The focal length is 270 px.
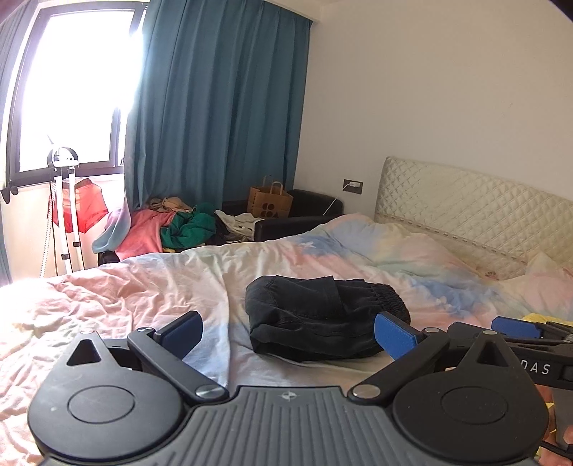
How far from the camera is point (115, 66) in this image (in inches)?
53.03

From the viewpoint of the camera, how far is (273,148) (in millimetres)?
2206

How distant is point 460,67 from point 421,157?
0.678 metres

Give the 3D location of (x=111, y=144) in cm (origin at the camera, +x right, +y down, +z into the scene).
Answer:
(-130.2, -74.3, 154.8)

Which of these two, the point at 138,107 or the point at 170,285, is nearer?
the point at 170,285

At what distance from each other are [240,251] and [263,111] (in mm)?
1490

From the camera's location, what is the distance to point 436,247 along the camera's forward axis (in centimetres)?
104.6

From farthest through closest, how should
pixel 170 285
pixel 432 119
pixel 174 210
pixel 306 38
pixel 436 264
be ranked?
pixel 306 38 → pixel 174 210 → pixel 432 119 → pixel 436 264 → pixel 170 285

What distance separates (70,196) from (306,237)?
1321mm

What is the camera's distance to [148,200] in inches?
63.36

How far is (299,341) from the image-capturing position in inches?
18.90

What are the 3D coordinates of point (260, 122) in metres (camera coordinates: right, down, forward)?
(-0.234, -1.021, 2.032)

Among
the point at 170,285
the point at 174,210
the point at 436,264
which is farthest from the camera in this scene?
the point at 174,210

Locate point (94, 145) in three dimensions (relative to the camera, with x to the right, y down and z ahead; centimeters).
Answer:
(-143.0, -74.0, 148.5)

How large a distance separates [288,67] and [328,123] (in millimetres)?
697

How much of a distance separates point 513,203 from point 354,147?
119.5 cm

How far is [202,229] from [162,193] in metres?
0.457

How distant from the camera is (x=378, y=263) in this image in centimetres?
111.0

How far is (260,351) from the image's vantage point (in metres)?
0.471

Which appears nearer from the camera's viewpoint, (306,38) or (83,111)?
(83,111)

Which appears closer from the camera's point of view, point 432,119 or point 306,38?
point 432,119

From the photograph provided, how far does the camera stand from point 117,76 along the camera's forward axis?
1394 millimetres

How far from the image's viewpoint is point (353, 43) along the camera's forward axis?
1.675 metres
